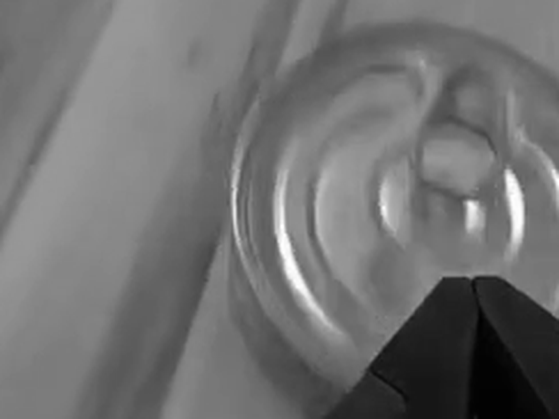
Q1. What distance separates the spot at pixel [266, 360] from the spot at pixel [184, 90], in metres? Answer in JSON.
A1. {"value_m": 0.073}

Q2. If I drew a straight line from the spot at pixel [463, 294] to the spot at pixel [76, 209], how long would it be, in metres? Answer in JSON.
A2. {"value_m": 0.111}

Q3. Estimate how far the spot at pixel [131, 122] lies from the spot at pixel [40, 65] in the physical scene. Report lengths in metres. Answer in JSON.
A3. {"value_m": 0.026}

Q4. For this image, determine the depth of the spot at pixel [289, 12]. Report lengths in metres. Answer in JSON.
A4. {"value_m": 0.214}

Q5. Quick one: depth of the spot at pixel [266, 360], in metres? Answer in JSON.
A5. {"value_m": 0.174}

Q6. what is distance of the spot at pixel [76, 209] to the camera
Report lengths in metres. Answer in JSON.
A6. {"value_m": 0.181}

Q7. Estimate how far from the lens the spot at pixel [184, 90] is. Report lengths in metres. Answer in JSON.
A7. {"value_m": 0.198}

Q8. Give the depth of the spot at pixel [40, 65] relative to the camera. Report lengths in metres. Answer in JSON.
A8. {"value_m": 0.194}

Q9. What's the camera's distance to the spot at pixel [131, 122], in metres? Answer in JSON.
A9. {"value_m": 0.192}

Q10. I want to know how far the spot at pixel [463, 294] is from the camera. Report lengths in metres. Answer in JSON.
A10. {"value_m": 0.096}

